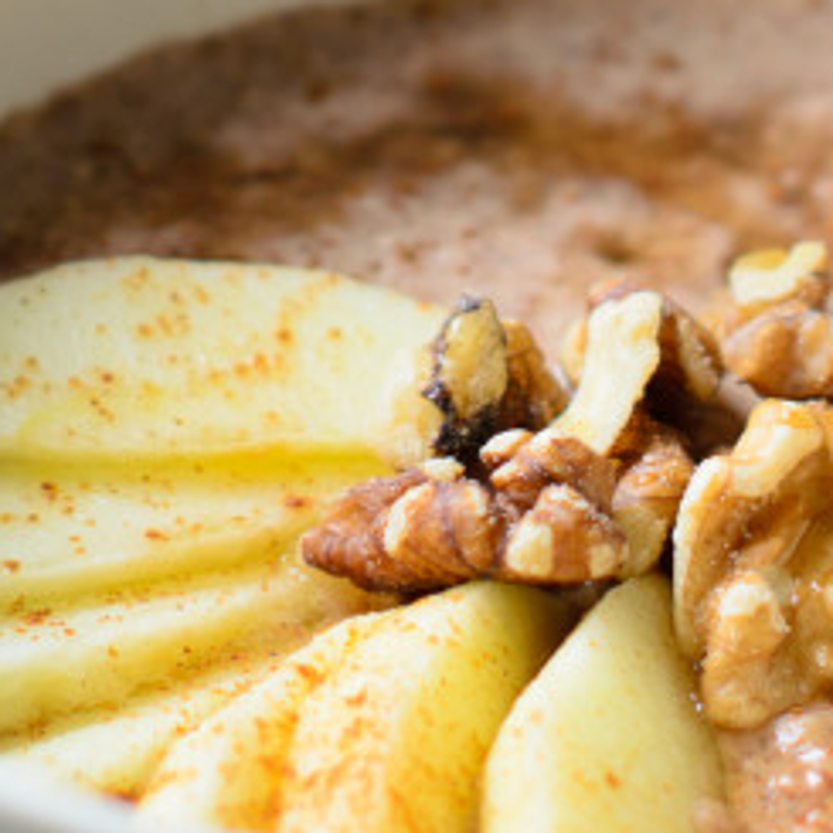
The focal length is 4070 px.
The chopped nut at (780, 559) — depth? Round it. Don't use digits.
Twenty-eight centimetres.

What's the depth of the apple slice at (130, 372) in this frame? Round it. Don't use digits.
Thirty centimetres.

